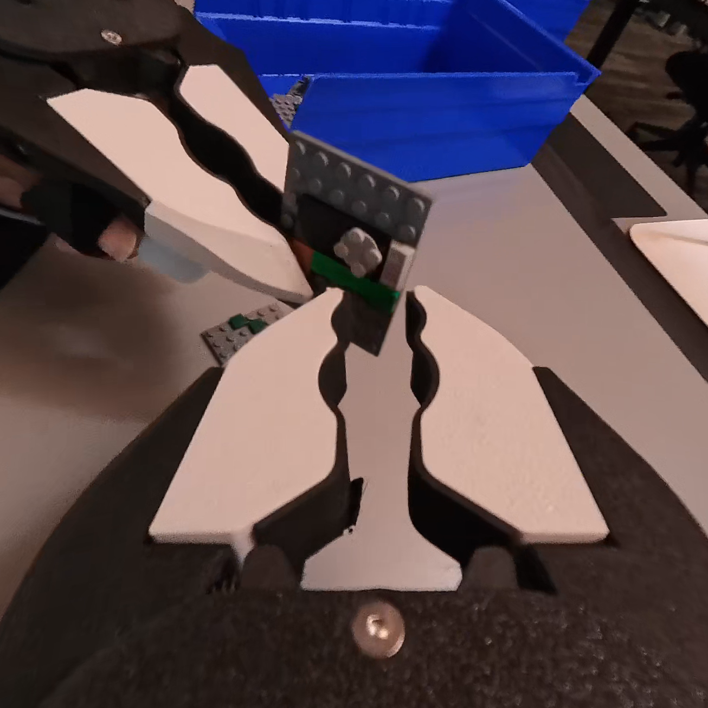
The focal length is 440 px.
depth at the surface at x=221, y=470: 7.5 centimeters
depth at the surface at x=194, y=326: 26.0 centimeters
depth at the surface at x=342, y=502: 7.9 centimeters
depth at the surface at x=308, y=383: 9.1 centimeters
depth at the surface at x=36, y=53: 12.6 centimeters
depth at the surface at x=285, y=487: 7.2 centimeters
